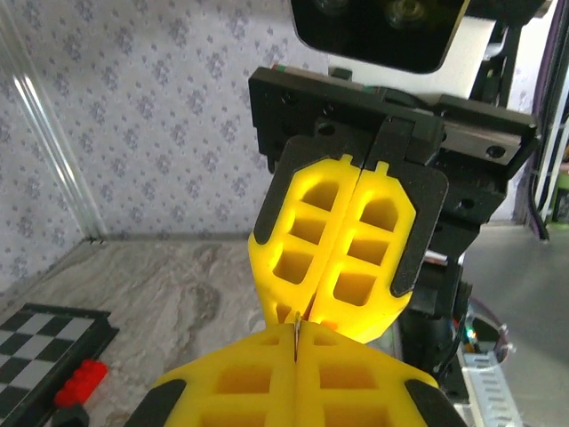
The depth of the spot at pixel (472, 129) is 12.1 centimeters.
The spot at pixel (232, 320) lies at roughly 57.0 centimeters from the camera.
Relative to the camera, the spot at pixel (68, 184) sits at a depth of 83.6 centimeters.
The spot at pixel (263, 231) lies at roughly 10.8 centimeters from the camera.
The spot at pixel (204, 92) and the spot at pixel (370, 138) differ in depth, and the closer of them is the spot at pixel (370, 138).
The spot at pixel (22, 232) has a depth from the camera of 73.4 centimeters.
